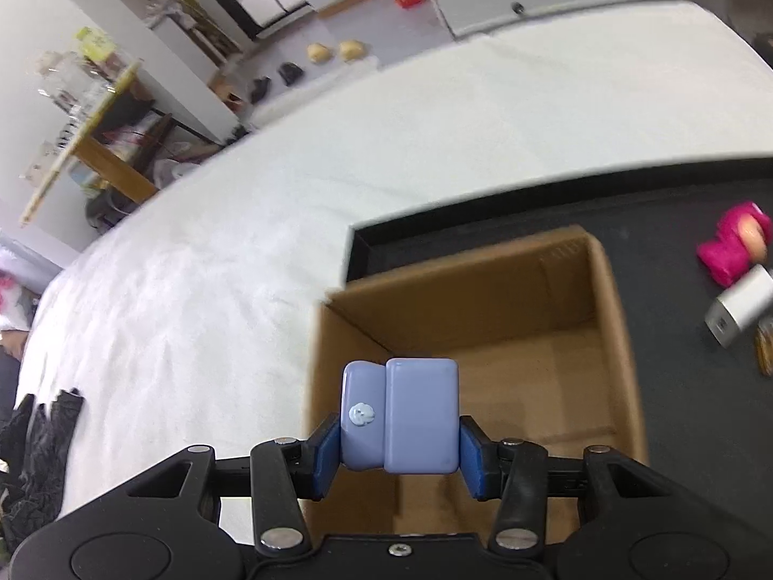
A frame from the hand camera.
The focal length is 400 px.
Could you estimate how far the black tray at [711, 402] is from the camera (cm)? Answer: I'd say 17.7 cm.
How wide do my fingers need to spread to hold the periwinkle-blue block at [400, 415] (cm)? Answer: 3.6 cm
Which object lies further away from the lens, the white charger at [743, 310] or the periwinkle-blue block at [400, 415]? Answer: The white charger is more distant.
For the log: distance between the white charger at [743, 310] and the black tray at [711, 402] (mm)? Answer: Close to 56 mm.
